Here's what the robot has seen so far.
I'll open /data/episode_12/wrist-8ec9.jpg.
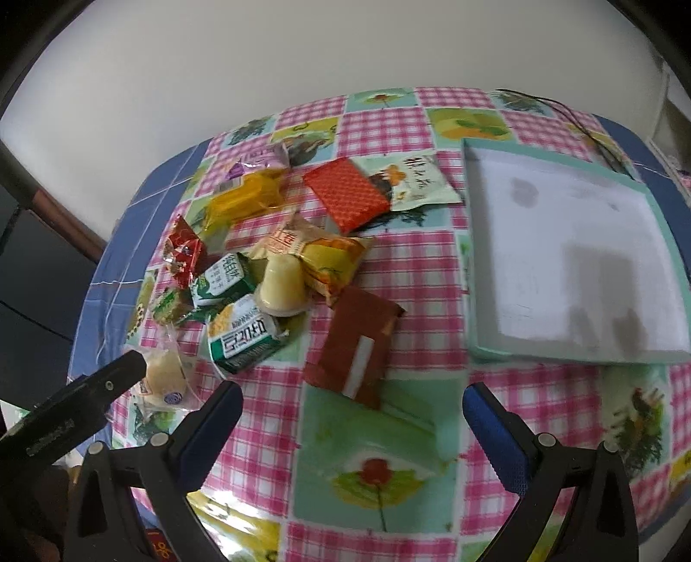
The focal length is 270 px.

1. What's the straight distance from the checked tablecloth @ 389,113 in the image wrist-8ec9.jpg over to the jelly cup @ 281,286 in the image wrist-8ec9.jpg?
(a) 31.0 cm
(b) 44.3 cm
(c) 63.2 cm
a
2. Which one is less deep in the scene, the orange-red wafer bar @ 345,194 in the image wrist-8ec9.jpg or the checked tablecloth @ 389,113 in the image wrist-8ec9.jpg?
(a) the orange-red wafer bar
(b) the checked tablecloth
a
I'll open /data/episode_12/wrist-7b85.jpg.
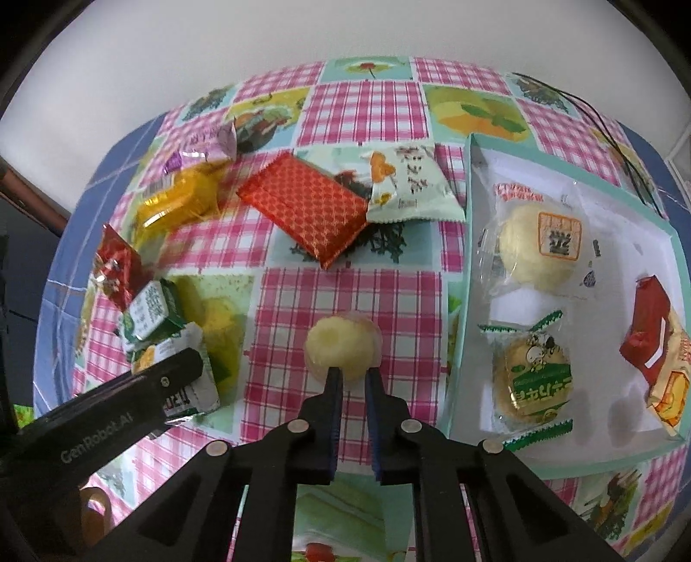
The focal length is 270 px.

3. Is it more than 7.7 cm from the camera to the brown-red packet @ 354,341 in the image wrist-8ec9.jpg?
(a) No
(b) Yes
b
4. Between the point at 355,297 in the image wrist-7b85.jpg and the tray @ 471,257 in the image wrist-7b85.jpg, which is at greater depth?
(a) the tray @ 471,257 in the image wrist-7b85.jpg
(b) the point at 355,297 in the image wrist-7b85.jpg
b
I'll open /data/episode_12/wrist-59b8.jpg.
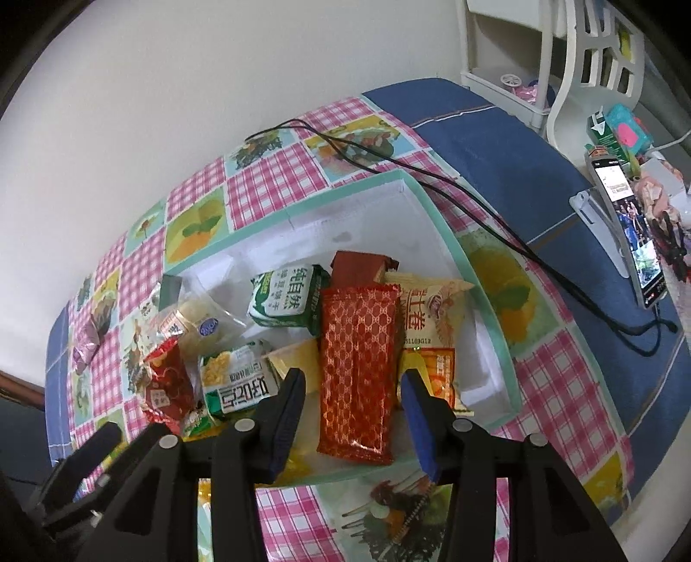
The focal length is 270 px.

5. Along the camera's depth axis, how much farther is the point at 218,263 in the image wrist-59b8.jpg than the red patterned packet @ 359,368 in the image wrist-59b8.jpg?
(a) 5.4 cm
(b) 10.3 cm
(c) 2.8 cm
b
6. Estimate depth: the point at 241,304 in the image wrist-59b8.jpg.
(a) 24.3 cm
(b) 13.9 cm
a
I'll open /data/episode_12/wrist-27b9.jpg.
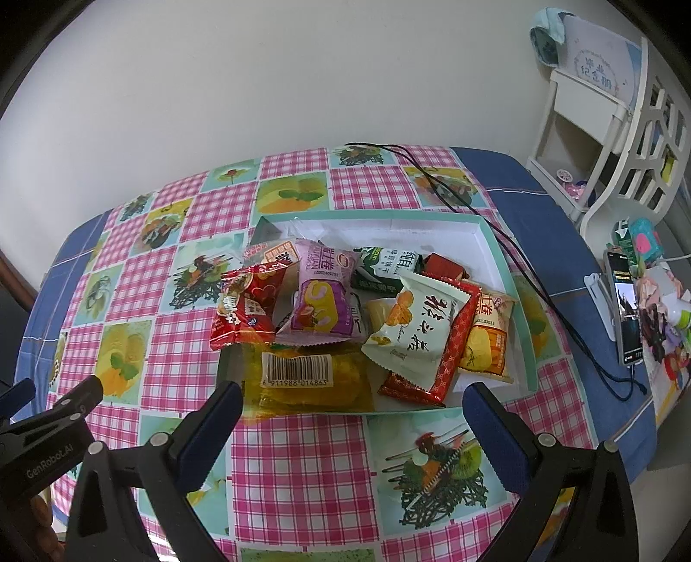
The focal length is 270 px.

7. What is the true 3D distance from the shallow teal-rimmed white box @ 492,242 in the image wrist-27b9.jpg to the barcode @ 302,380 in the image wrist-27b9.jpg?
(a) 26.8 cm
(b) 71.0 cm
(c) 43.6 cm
a
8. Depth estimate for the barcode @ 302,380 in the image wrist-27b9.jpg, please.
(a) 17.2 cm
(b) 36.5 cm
a
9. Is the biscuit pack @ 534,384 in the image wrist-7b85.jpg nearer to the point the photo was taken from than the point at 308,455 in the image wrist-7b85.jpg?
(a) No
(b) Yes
a
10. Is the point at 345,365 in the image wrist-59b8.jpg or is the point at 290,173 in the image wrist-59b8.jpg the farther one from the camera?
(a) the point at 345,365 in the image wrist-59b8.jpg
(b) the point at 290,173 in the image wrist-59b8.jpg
b
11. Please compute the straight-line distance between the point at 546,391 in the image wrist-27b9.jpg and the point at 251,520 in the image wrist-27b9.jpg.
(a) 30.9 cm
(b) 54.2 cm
a
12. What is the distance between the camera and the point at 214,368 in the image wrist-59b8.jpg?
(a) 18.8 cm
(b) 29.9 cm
a
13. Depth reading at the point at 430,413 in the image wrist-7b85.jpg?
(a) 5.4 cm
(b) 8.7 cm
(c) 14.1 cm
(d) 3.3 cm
c
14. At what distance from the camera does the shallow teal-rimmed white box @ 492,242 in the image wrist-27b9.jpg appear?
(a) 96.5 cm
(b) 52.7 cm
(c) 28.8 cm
c
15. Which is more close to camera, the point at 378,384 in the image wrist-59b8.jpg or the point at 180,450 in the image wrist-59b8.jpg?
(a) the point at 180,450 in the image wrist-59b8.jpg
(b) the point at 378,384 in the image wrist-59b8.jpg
a
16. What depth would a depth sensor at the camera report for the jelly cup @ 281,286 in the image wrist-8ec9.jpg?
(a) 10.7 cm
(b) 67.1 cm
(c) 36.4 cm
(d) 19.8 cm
d
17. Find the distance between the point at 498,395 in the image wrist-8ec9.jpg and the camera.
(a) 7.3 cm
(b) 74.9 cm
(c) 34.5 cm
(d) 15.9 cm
d
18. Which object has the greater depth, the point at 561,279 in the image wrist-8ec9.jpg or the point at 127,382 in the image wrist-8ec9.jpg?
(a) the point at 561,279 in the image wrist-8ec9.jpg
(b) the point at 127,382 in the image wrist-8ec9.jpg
a
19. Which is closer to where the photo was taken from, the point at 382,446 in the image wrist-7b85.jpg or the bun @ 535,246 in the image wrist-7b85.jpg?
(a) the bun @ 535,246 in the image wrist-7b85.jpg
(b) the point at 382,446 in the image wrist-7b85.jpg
b
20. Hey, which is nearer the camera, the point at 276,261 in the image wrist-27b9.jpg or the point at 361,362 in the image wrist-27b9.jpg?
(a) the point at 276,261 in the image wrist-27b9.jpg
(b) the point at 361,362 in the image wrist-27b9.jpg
b
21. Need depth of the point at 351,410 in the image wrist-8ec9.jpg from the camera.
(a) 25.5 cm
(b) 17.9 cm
b
